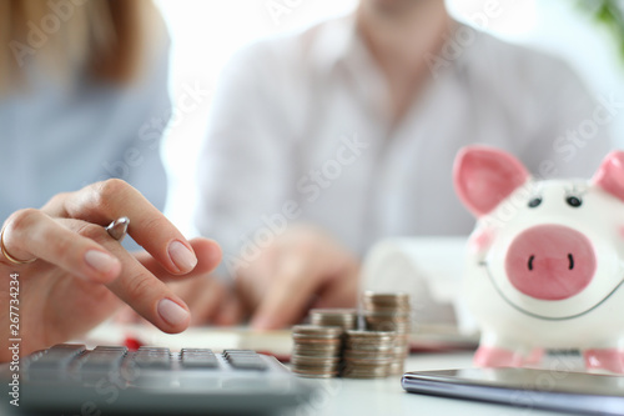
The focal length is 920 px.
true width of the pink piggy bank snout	4 centimeters
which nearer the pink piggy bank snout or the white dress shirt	the pink piggy bank snout
